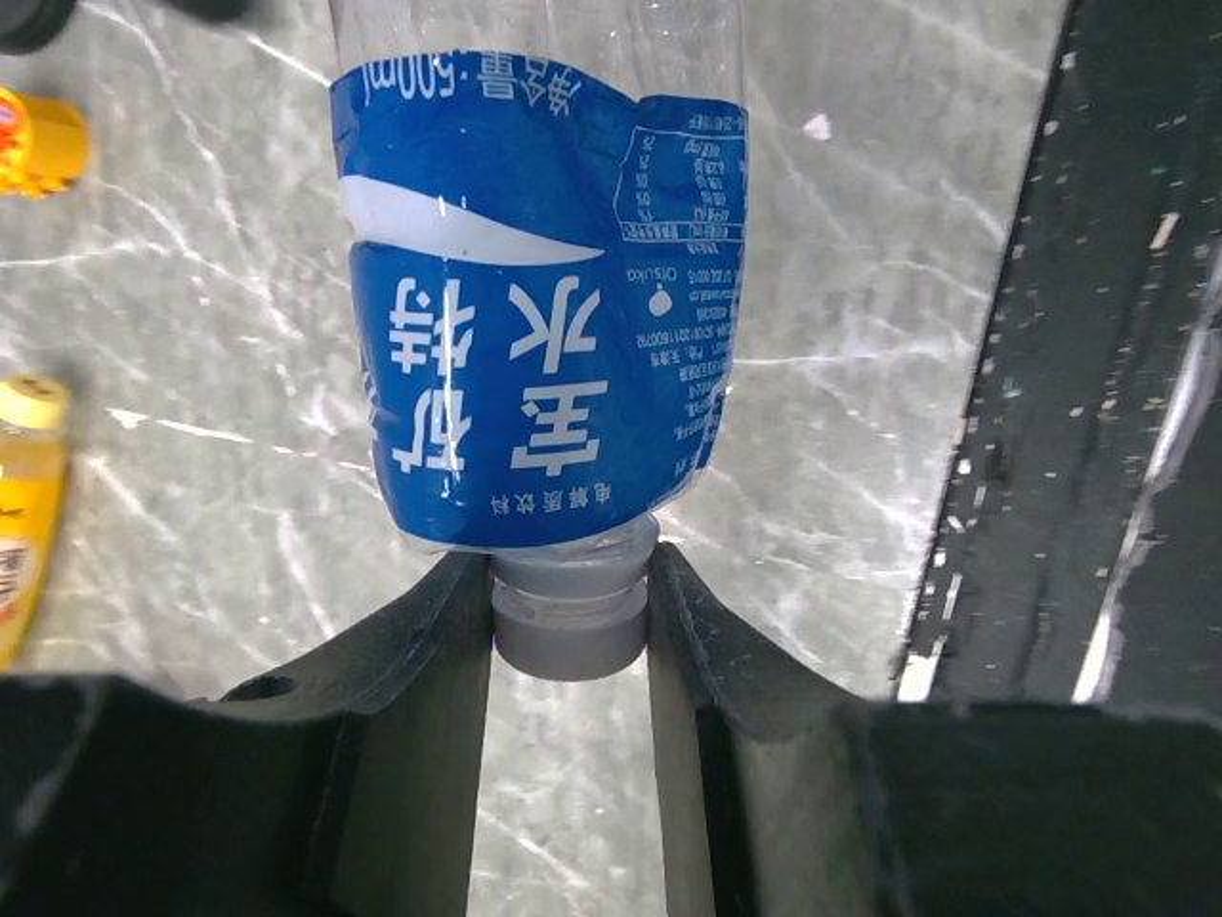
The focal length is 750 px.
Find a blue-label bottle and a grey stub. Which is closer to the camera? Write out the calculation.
Blue-label bottle: at (543, 287), depth: about 9.3 cm
Grey stub: at (569, 618), depth: about 12.4 cm
Compare the depths: 9.3 < 12.4
Closer: blue-label bottle
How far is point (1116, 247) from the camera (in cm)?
25.4
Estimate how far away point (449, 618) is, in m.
0.099
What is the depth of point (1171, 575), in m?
0.268
